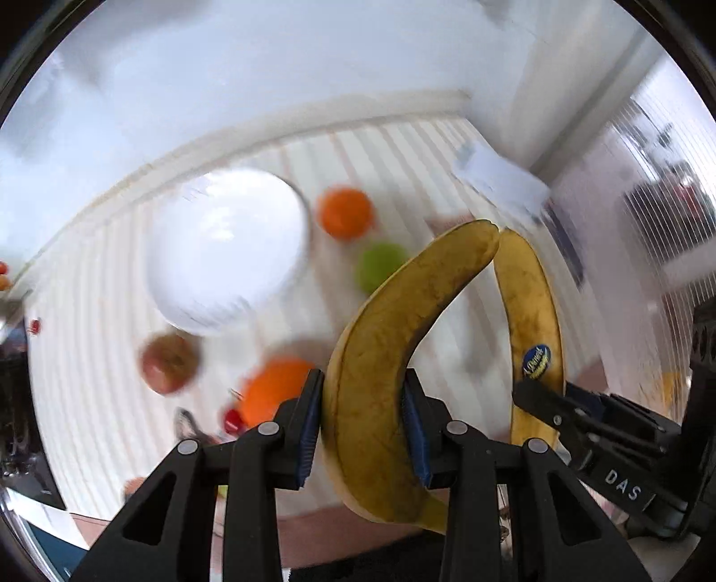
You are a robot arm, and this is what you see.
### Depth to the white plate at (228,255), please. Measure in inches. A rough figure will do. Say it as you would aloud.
twelve inches

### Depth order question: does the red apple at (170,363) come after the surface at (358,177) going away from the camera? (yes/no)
no

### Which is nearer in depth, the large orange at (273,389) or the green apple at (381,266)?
the large orange

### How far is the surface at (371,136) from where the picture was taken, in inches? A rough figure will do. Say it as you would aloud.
fifteen inches

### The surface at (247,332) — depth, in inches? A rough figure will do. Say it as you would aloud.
eleven inches

